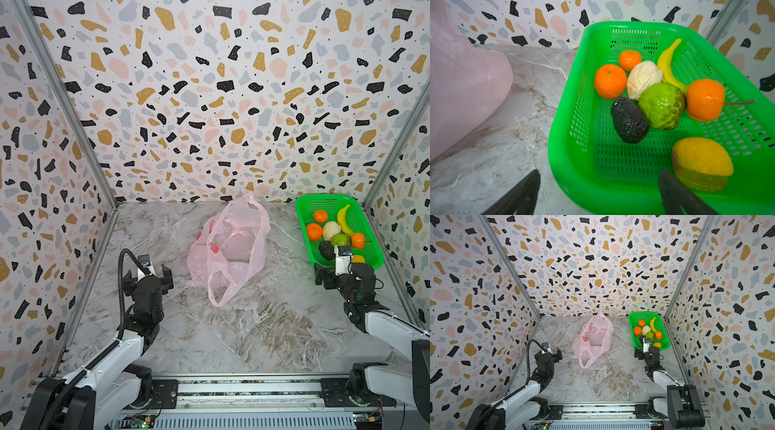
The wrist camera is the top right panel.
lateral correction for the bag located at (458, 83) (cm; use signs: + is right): -20.5
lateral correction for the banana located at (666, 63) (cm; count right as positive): 16.8
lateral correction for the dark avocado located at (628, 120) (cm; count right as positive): 4.2
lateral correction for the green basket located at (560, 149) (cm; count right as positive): -3.9
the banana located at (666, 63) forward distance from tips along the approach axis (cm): 26.3
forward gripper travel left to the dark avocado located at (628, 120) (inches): 3.6
